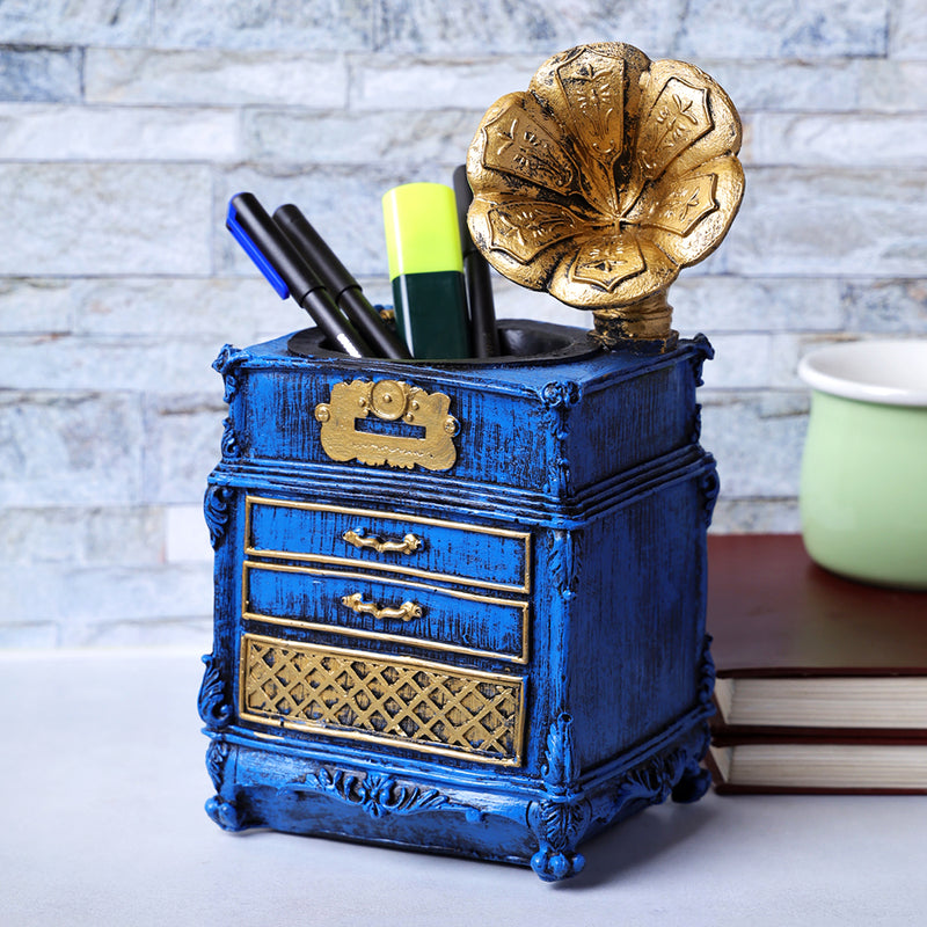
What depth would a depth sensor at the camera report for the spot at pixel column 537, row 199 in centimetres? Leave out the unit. 64.3
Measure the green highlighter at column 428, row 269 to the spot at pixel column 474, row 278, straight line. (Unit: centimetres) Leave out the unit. 2.3
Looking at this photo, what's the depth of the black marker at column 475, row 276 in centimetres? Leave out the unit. 67.2
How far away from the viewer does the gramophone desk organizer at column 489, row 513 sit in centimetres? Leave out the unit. 61.0
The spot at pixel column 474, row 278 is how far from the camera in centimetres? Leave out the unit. 67.3
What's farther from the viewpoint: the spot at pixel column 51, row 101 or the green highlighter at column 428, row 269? spot at pixel column 51, row 101
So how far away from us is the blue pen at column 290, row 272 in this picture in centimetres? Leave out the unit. 65.9
